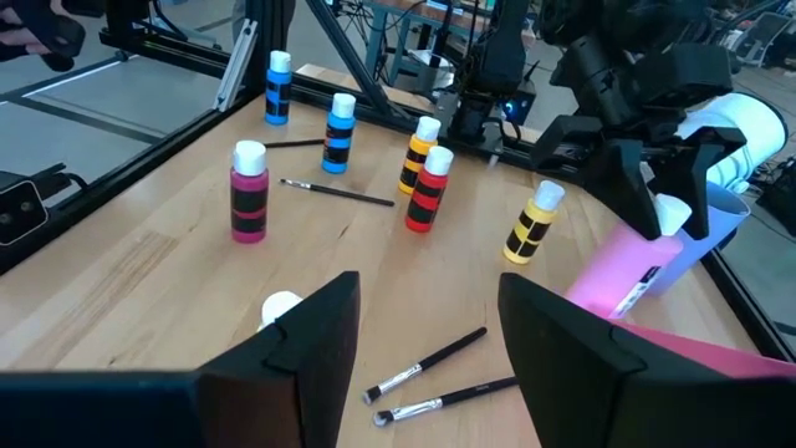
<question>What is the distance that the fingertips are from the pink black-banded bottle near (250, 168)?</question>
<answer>The distance separating the pink black-banded bottle near (250, 168) from the fingertips is 28.9 cm.</answer>
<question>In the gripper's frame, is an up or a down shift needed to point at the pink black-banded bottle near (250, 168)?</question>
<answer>For pointing at the pink black-banded bottle near (250, 168), the required vertical shift in the end effector's frame is down.</answer>
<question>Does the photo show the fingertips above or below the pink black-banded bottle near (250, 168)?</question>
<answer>The fingertips appear below the pink black-banded bottle near (250, 168) in the photo.</answer>
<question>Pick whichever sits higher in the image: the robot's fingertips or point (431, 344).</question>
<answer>In the image, the robot's fingertips appear higher than point (431, 344).</answer>
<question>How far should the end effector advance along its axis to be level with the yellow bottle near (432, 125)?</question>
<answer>In the pointing direction, the distance still to close between the jaws and the yellow bottle near (432, 125) is 39.9 cm.</answer>
